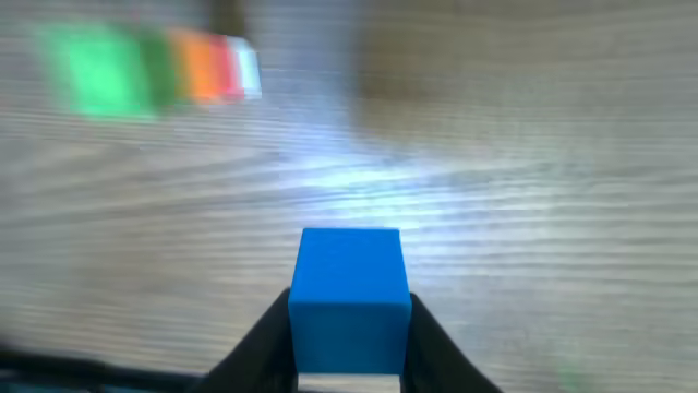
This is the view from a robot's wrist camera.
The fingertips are 11 centimetres off the table.
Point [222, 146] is 0 centimetres above the table.
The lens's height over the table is 19 centimetres.
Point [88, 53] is 8 centimetres above the table.
